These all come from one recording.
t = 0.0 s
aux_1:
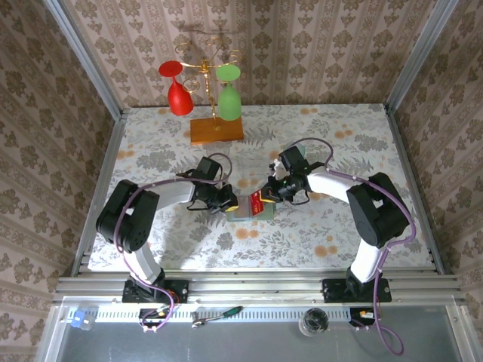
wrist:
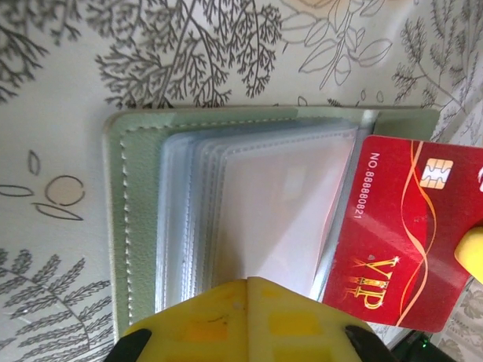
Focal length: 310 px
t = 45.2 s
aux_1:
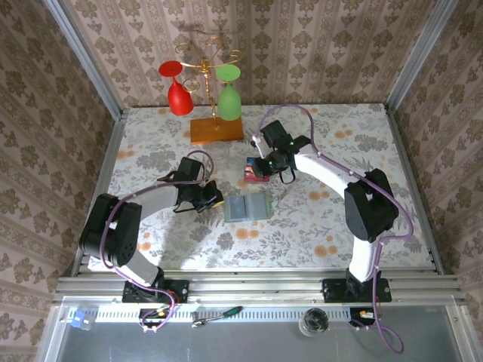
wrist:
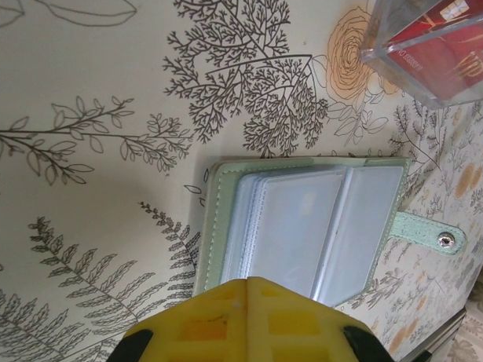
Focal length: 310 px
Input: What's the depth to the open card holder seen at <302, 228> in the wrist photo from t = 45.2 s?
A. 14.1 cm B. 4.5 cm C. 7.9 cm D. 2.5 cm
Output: A
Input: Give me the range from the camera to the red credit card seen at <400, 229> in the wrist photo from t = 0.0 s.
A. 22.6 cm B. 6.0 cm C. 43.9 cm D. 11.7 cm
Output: D
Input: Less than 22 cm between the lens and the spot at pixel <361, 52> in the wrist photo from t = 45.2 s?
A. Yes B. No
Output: A
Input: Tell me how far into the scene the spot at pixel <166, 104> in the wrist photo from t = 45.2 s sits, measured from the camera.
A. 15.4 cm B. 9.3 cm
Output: B
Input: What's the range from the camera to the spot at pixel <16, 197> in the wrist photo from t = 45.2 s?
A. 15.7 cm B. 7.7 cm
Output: B
